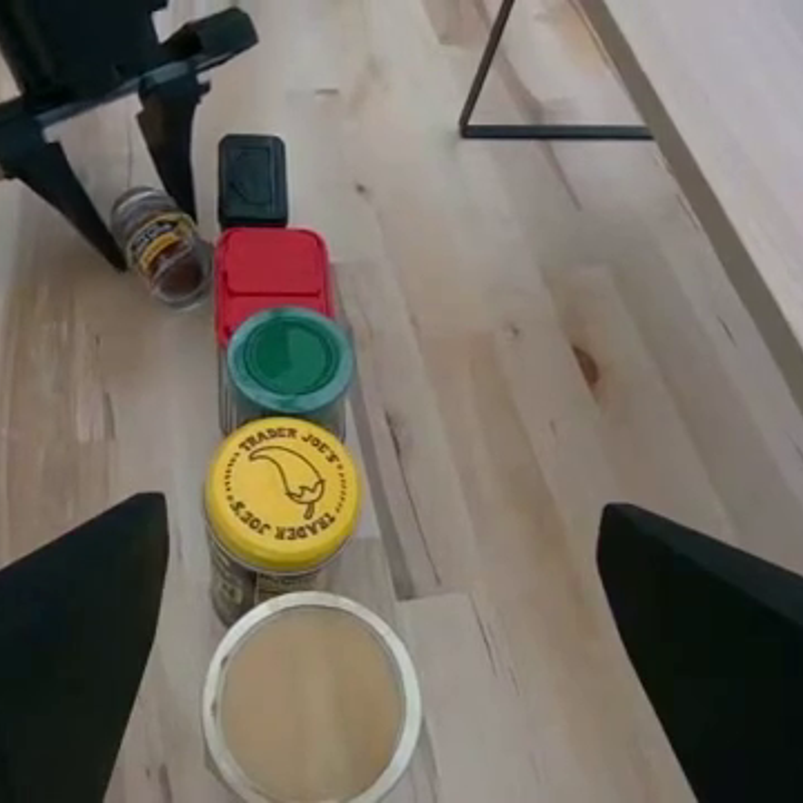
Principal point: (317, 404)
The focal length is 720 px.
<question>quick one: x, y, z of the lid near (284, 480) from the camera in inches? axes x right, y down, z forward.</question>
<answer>[-0.4, 0.9, 8.7]</answer>
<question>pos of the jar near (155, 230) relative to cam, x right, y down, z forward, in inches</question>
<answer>[-3.3, -3.5, 14.3]</answer>
